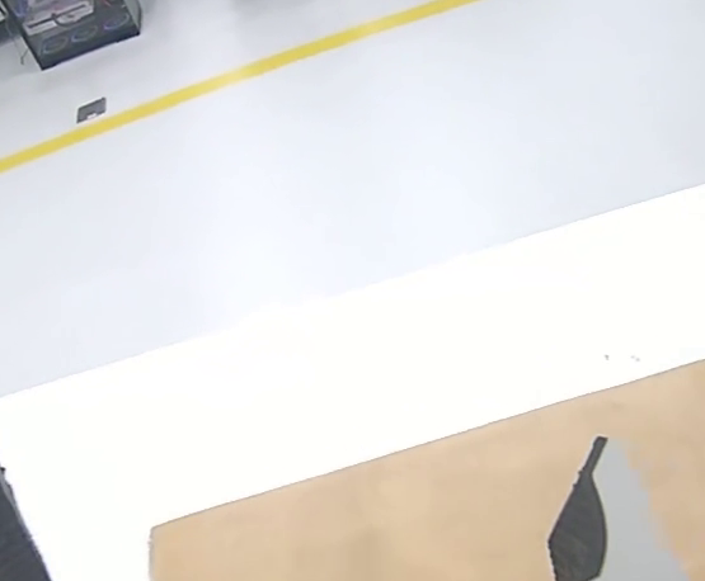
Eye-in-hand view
How far does the camera sit from the surface at (343, 560)? (Unit: millimeters)
=> 260 mm.
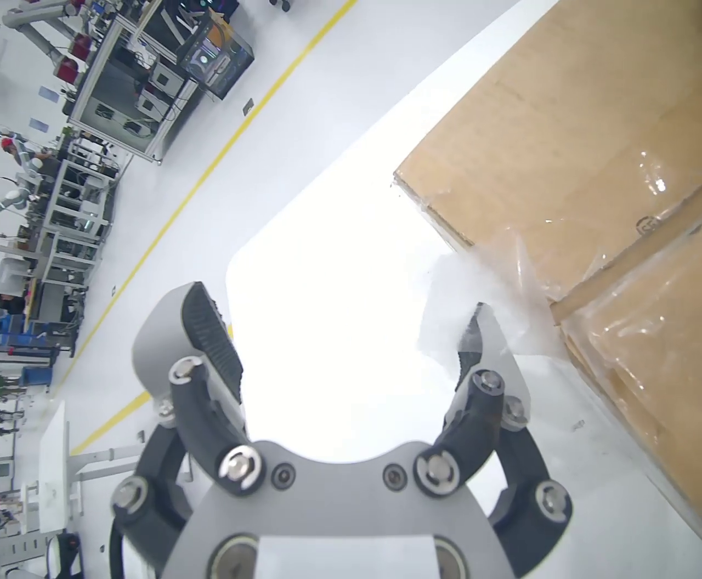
How far does the camera sit from the box seen at (549, 163)? (Unit: millimeters)
=> 122 mm.
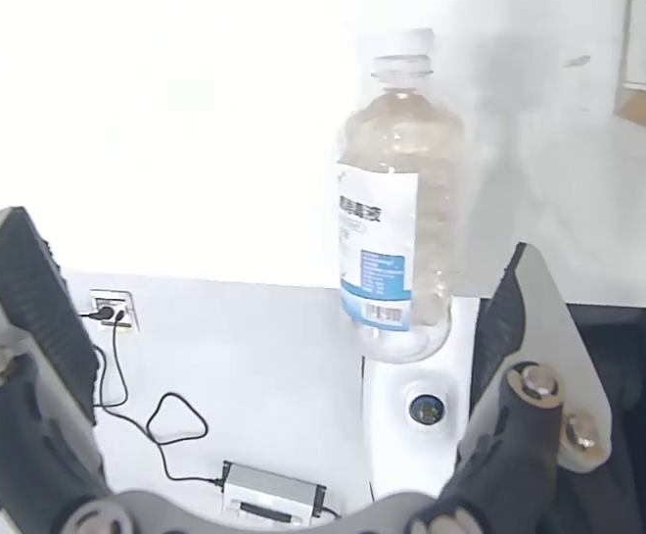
How far does the camera sit from the surface at (241, 110)? (Unit: millimeters)
=> 288 mm.
